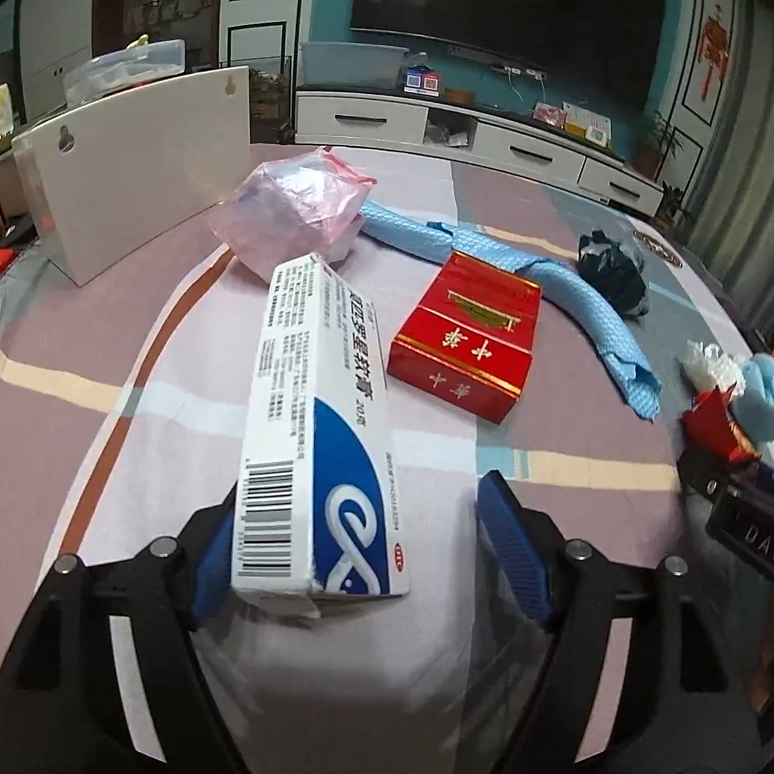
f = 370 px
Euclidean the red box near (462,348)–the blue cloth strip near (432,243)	10 centimeters
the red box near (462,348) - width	6 centimeters
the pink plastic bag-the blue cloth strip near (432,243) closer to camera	The pink plastic bag
